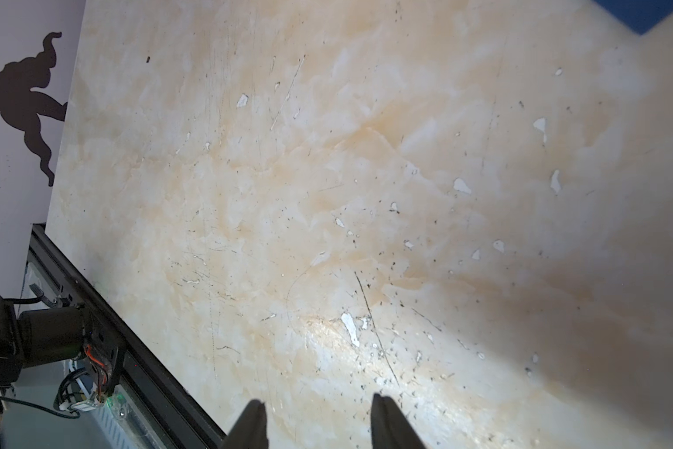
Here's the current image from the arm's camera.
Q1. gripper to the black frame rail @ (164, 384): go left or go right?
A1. Left

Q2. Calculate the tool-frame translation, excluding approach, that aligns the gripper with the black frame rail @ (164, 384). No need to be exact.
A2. Left by 6 in / down by 7 in

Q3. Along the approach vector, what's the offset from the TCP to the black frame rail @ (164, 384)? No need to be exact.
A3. Approx. 6 in

